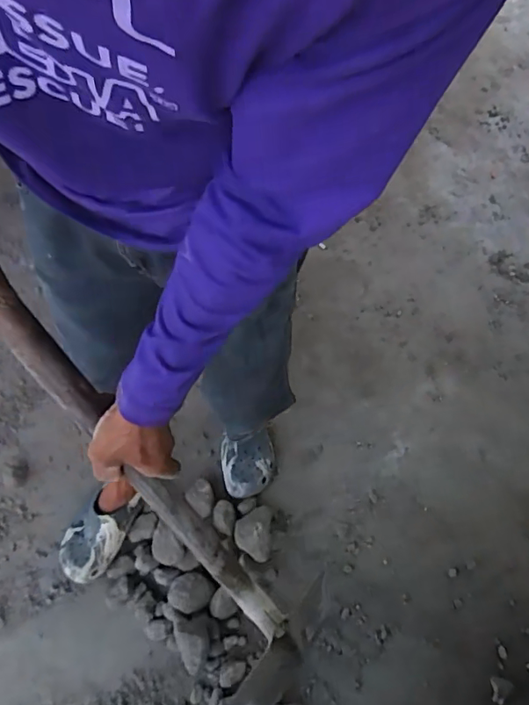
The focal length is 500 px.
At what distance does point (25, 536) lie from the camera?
114.8 cm

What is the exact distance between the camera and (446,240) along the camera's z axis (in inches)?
61.72

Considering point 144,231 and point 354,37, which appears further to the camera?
point 144,231

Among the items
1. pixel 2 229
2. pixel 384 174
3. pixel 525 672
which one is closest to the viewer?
pixel 384 174

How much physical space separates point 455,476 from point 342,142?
1048 mm

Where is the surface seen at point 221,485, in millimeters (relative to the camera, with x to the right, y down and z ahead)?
(-91, 299, 1134)

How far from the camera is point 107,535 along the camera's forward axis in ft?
3.50

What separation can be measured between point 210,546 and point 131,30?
21.04 inches

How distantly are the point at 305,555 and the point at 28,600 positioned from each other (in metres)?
0.58

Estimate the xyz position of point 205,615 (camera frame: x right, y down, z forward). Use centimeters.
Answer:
(-11.5, 52.8, 101.5)

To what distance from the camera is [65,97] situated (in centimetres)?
33.1

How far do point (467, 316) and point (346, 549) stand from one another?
0.74 metres

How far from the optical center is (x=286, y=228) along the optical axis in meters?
0.35

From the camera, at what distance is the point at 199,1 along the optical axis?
18.4 centimetres

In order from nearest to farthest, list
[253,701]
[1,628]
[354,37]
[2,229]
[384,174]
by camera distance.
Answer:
[354,37] → [384,174] → [253,701] → [1,628] → [2,229]

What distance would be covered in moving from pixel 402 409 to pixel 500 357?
334 mm

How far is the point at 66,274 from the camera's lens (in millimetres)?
617

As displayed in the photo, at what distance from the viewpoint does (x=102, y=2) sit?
0.664 feet

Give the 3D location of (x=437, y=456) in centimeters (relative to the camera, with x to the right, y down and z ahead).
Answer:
(41.5, 25.0, 116.9)

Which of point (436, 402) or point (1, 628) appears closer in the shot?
point (1, 628)

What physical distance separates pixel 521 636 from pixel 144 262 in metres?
1.04

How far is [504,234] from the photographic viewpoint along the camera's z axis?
1.58m
